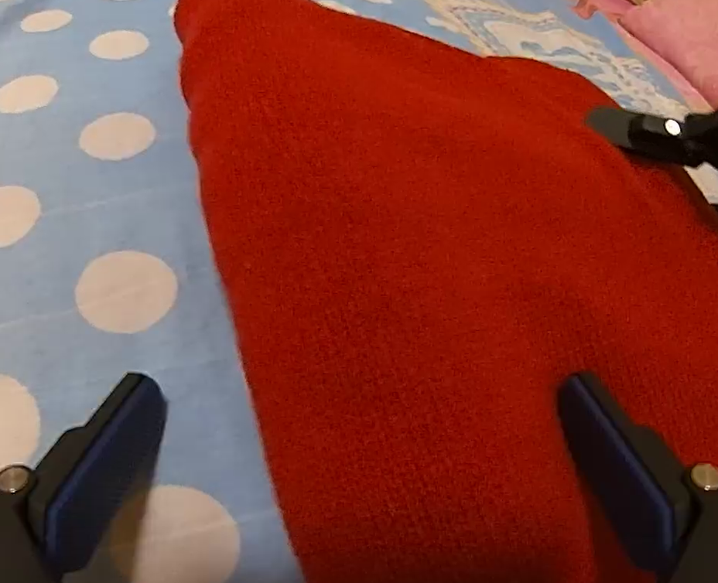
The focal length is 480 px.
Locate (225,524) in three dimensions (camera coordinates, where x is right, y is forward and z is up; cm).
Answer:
(-3.1, 10.1, -5.7)

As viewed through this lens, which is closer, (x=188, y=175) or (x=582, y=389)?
(x=582, y=389)

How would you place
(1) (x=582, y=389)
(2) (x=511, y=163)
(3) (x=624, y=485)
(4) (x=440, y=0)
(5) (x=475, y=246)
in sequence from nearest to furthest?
1. (3) (x=624, y=485)
2. (1) (x=582, y=389)
3. (5) (x=475, y=246)
4. (2) (x=511, y=163)
5. (4) (x=440, y=0)

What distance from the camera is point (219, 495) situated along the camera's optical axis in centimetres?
10.5

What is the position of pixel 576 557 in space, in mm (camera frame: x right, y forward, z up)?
(46, 82, -58)

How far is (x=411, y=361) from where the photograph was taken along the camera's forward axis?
0.096 m

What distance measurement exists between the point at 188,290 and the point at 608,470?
0.120m

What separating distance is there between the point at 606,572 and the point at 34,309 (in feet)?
0.532

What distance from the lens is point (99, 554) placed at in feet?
0.280

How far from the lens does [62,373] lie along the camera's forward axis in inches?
4.21

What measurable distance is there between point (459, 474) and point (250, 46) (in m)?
0.132

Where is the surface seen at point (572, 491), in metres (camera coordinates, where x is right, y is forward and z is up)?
(0.046, 0.090, -0.045)

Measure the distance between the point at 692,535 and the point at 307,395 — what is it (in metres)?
0.077

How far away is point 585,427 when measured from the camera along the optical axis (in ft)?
0.307

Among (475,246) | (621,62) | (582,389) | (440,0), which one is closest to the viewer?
(582,389)

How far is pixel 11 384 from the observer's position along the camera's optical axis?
9.9 centimetres

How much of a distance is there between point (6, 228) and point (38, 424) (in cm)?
6.8

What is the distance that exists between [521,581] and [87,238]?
14.9 cm

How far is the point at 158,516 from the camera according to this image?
9.7 centimetres

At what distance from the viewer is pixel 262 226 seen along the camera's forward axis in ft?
0.353

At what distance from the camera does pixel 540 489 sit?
8.7 cm

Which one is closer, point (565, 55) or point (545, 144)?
point (545, 144)

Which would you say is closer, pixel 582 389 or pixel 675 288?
pixel 582 389
